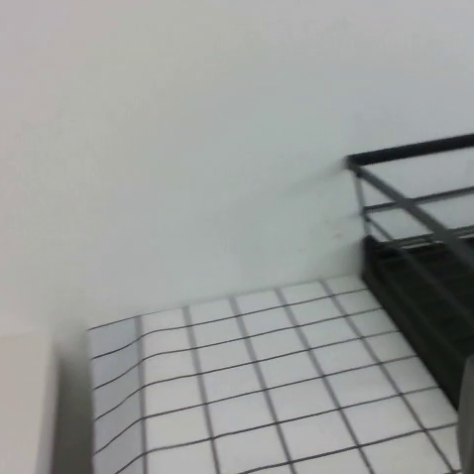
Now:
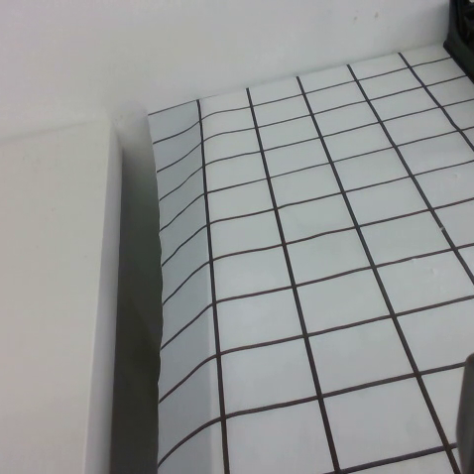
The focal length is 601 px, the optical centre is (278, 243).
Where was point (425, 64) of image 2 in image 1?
[346, 294]
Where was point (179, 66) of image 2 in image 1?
[123, 286]
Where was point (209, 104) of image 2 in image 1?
[148, 322]
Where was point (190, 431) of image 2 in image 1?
out of view
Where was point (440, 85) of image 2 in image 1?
[360, 316]
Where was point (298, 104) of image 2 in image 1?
[233, 326]
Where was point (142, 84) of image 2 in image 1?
[85, 301]
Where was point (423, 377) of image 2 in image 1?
out of view
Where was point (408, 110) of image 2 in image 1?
[333, 339]
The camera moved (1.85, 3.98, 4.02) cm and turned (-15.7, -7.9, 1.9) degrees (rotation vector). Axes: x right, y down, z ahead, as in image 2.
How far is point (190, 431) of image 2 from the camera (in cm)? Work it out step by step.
In image 1: out of view, so can't triangulate
Depth ~ 29.0 cm
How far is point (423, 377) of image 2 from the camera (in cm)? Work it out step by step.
In image 1: out of view, so can't triangulate
Depth ~ 28.8 cm
